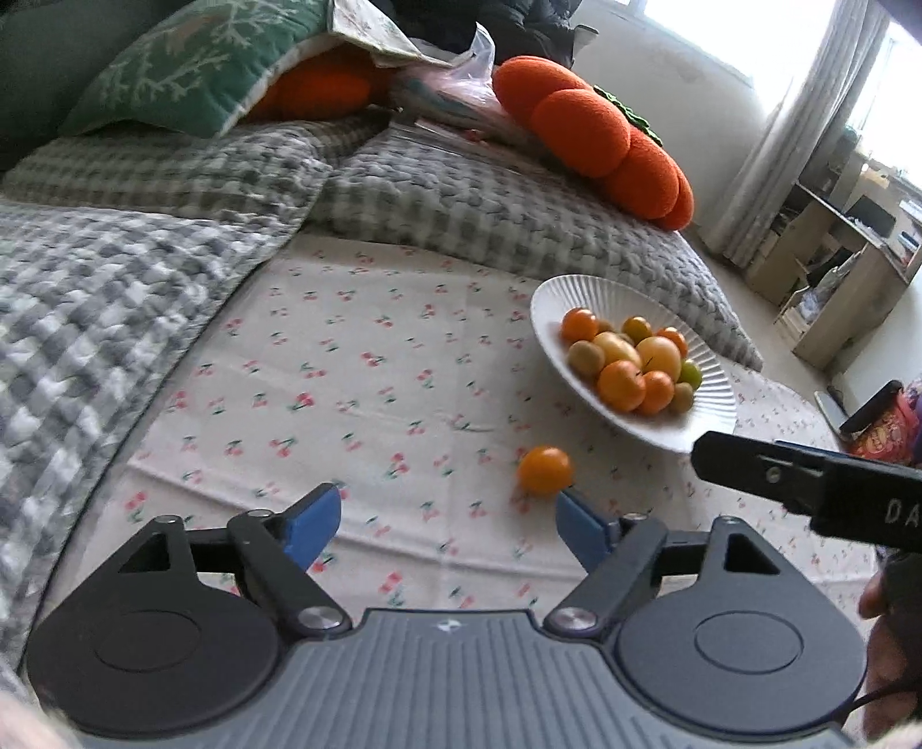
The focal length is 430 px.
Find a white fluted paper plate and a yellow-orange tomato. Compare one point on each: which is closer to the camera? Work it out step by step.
White fluted paper plate: pixel (616, 302), depth: about 40.7 cm
Yellow-orange tomato: pixel (545, 472), depth: about 26.0 cm
Comparison: 26.0 < 40.7
Closer: yellow-orange tomato
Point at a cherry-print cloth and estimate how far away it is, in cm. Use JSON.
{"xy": [392, 373], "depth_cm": 31.0}
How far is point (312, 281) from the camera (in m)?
0.354
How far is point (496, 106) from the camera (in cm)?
54.2
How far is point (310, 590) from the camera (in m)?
0.068
